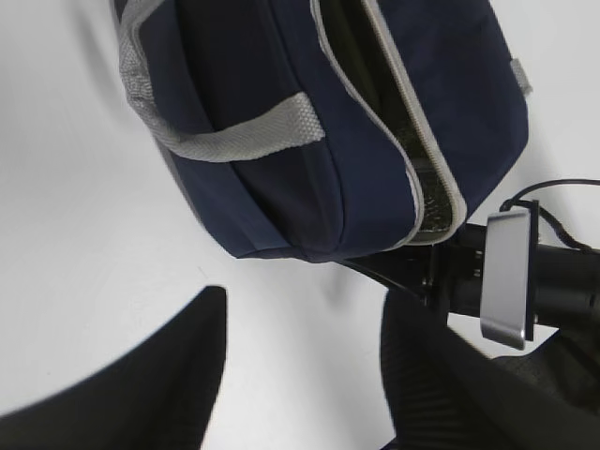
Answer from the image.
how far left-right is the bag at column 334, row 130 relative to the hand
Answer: Right by 1.0 cm.
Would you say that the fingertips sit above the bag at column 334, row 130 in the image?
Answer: No.
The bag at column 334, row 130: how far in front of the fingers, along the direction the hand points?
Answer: 7.0 cm.
